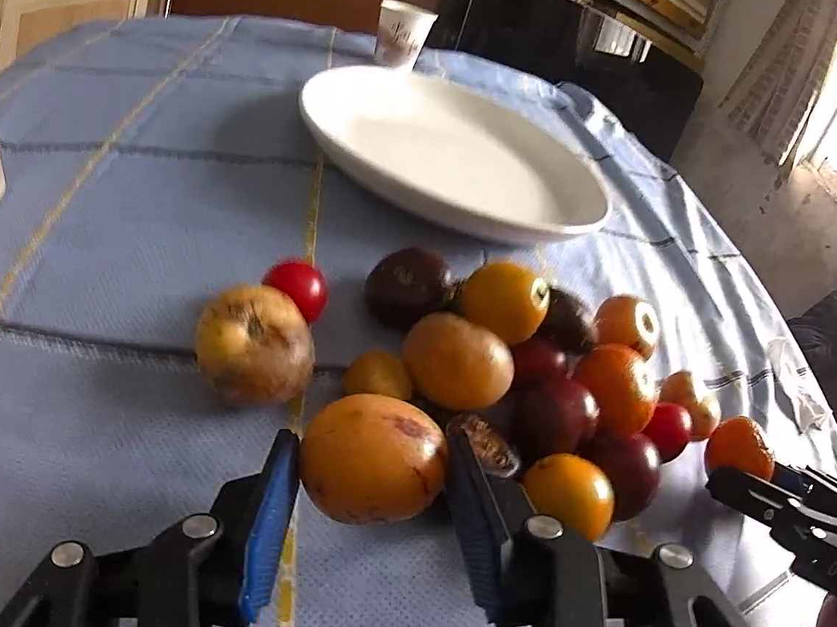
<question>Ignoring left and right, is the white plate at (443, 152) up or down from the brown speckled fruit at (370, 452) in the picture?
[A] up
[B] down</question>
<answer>[A] up</answer>
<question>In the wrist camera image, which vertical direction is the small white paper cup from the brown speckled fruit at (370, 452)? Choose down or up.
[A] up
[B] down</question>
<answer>[A] up</answer>
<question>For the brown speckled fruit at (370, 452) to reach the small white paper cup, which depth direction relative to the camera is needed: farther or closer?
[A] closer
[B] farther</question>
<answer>[B] farther</answer>
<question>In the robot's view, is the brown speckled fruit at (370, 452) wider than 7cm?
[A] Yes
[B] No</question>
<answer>[B] No</answer>
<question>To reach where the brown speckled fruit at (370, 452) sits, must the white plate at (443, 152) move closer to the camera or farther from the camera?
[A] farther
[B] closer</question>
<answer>[B] closer</answer>
